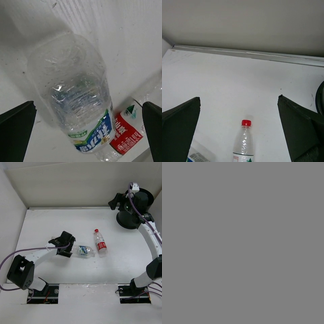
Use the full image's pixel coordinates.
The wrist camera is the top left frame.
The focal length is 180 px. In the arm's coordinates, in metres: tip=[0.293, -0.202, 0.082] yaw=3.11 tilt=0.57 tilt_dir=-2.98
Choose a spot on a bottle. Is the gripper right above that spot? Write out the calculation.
Bottle: at (75, 104)
Where the gripper would land: (55, 61)
Error right in the image ~ -0.002 m
Error up in the image ~ -0.023 m
Image right, in the arm's axes = (cos(yaw), sin(yaw)) = (cos(3.11), sin(3.11)) = (-1.000, 0.032)
Image up, in the arm's axes = (-sin(yaw), cos(yaw)) = (-0.032, -1.000)
Move = error right * image right + error up * image up = -0.002 * (-1.000, 0.032) + (-0.023) * (-0.032, -1.000) = (0.003, 0.023) m
Goal = tip + move = (0.293, -0.202) + (0.003, 0.023) = (0.296, -0.179) m
Length of the move = sqrt(0.003**2 + 0.023**2) = 0.023 m
Lined up (within 0.02 m)? 0.023 >= 0.02, so no
